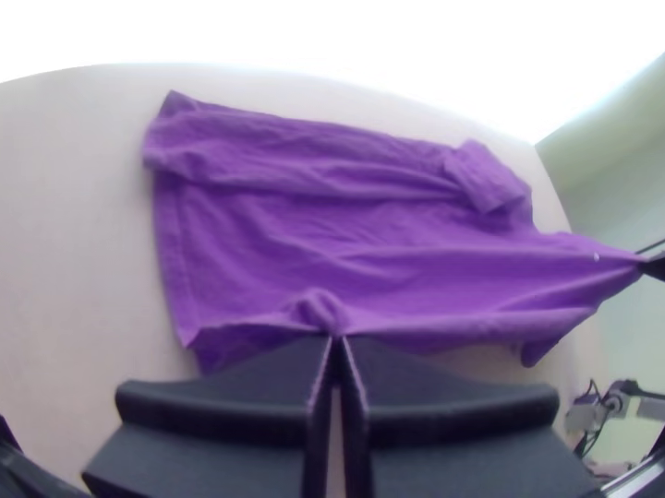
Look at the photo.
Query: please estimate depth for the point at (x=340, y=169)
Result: 37 cm
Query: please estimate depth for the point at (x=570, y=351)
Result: 49 cm
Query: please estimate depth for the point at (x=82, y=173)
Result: 25 cm
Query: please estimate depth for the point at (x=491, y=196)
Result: 44 cm
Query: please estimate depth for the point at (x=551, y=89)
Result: 70 cm
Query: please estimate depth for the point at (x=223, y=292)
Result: 26 cm
